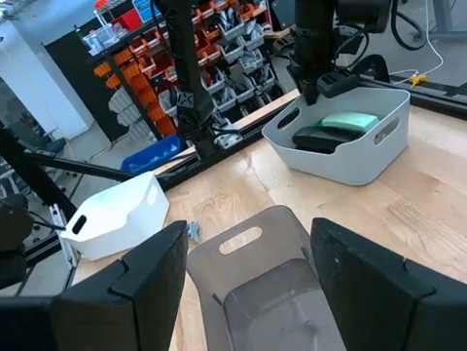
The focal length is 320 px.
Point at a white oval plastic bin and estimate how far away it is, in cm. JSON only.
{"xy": [360, 159], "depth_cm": 42.5}
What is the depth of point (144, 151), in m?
2.798
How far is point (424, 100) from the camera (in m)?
0.533
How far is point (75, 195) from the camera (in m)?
3.250
